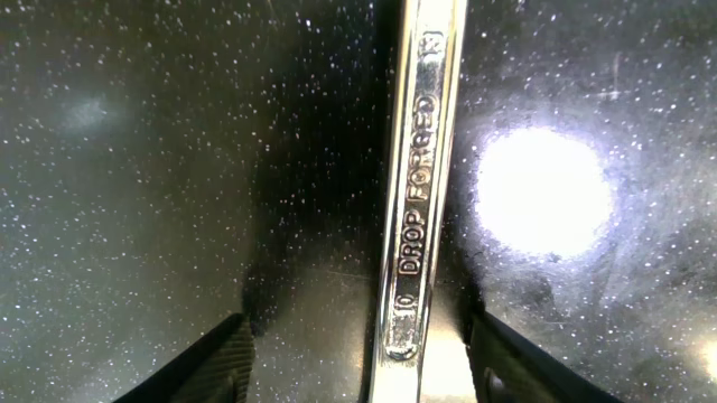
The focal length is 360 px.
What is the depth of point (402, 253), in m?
0.08
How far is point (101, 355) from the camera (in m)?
0.11
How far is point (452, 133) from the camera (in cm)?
7.1
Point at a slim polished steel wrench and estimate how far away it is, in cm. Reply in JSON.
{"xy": [434, 17], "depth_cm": 6.4}
